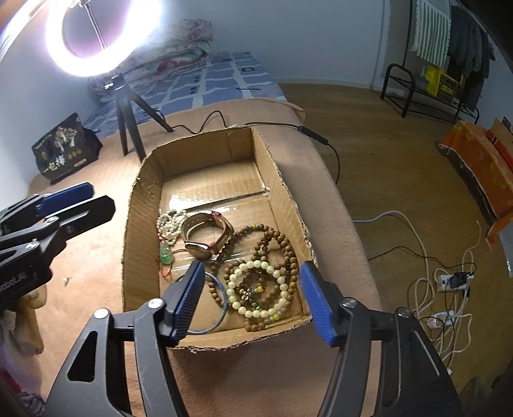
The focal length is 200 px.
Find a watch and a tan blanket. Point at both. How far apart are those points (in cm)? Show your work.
Watch: at (202, 251), depth ~ 20.3 cm
Tan blanket: at (280, 375), depth ~ 14.5 cm
Gap across the image ~ 14.6 cm
Depth gap = 20.3 - 14.5 = 5.8 cm
Straight-line distance = sqrt(gap across the image**2 + depth gap**2) = sqrt(14.6**2 + 5.8**2) = 15.7 cm
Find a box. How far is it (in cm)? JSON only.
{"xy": [227, 171], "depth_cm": 29.4}
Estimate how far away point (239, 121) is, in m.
0.394
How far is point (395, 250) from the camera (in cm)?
52.4
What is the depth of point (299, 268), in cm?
18.0
